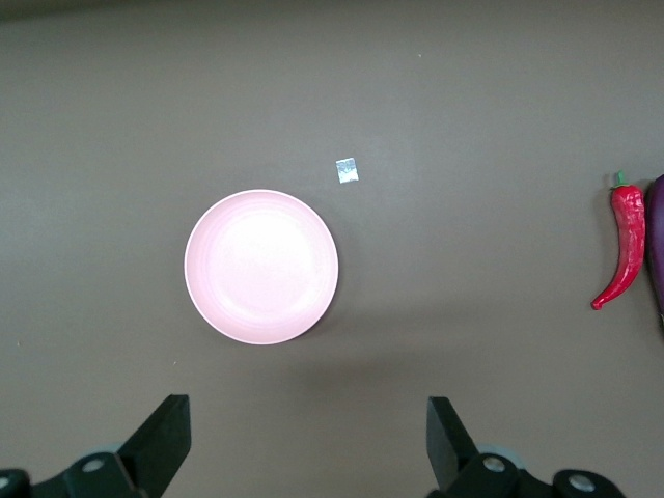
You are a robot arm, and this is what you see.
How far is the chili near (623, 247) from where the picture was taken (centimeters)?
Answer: 50.7
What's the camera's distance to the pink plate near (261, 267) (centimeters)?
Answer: 52.7
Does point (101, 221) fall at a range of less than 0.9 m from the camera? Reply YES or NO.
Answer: YES.
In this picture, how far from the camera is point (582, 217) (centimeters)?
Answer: 51.2
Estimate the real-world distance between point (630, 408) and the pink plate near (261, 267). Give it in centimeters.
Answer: 51.6
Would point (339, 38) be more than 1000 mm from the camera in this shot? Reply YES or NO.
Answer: NO.
